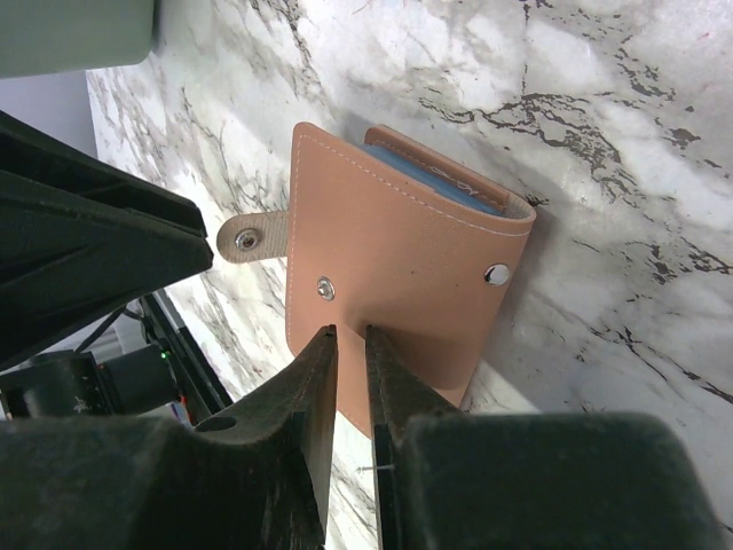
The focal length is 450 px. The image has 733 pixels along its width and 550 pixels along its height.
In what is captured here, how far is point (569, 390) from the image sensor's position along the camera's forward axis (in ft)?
0.415

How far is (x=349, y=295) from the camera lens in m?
0.152

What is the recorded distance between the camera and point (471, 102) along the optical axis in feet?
0.411

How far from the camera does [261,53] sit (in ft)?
0.647

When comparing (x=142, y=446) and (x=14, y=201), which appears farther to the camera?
(x=14, y=201)

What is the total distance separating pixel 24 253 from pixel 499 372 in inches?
5.74

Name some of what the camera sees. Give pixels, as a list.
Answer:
- blue card (431,179)

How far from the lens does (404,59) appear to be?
5.45 inches

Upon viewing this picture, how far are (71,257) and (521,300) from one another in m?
0.134

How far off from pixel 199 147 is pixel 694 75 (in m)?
0.258

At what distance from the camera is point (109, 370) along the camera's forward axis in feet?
1.375

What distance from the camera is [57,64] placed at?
25.1cm

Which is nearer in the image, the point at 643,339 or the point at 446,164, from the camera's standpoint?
the point at 643,339

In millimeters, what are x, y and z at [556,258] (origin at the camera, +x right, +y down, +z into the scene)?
(49, -5, 119)

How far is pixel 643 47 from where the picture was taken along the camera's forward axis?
91mm

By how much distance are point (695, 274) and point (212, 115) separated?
0.241 meters

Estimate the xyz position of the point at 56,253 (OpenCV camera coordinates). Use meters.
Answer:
(-0.092, -0.007, 0.130)

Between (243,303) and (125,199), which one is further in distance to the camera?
(243,303)
